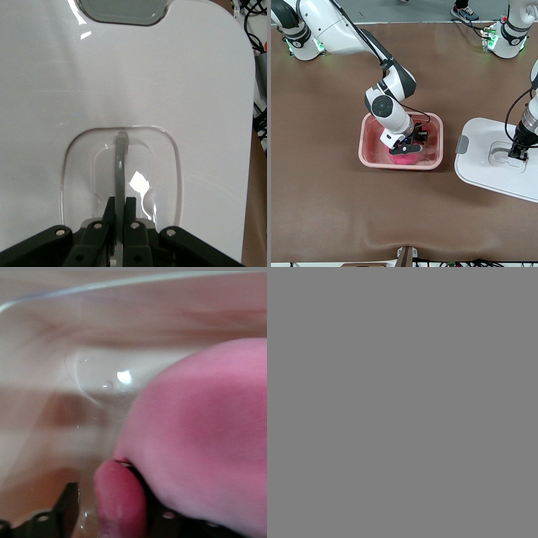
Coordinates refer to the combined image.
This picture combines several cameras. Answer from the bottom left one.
You're looking through the wrist camera. How would you move to aim straight at the toy @ (229, 443)?
Answer: 2.4 in to the right, 1.8 in up.
Distance of the toy @ (229, 443) from the lens?
Answer: 4.9 in.
